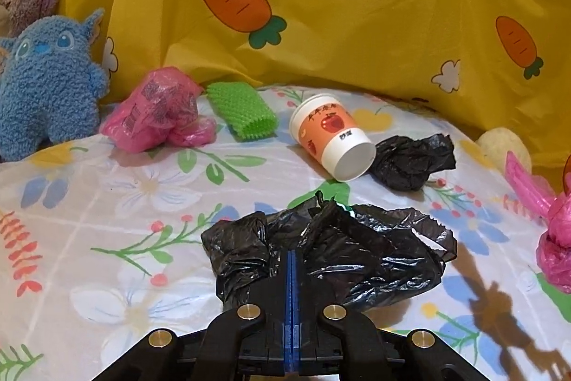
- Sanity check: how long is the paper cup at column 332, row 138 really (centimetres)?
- 10.2 cm
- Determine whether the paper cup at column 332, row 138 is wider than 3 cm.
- yes
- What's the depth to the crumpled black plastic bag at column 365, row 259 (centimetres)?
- 12.9 cm
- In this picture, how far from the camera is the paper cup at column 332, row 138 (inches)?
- 10.8 in
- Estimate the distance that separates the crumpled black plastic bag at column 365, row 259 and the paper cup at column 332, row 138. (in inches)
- 6.6 in
